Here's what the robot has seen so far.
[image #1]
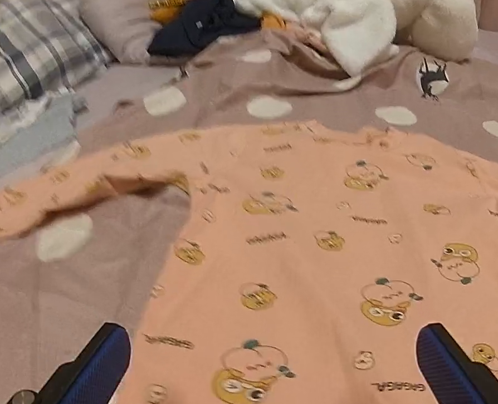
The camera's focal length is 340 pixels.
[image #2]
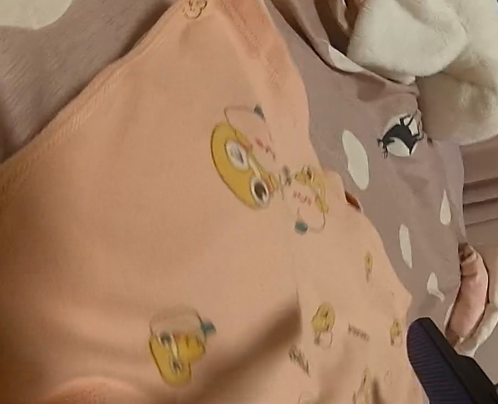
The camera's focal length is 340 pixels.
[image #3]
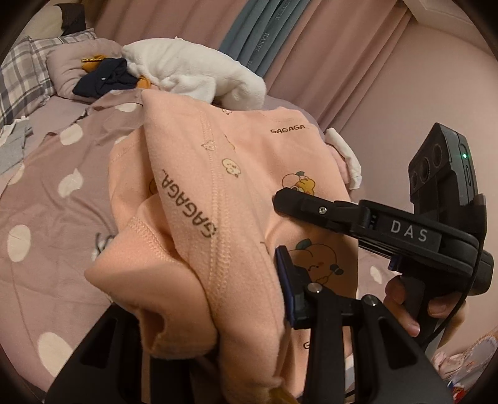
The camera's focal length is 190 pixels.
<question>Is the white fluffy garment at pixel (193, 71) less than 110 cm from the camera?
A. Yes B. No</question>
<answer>A.</answer>
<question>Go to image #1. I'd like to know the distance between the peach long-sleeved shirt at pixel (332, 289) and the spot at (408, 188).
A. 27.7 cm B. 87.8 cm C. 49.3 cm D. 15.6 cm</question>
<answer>D.</answer>
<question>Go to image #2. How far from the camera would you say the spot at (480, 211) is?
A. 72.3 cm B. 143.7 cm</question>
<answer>B.</answer>
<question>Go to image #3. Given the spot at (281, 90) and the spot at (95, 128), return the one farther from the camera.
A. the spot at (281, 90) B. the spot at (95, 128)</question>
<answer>A.</answer>
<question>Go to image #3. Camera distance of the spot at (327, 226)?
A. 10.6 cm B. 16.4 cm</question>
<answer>A.</answer>
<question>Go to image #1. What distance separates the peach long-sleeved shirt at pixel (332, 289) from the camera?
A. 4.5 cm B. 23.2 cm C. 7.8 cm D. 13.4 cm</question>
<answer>B.</answer>
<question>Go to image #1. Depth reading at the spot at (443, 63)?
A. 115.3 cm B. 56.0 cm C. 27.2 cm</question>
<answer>B.</answer>
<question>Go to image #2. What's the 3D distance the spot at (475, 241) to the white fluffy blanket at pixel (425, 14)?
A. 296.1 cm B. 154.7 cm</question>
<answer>B.</answer>
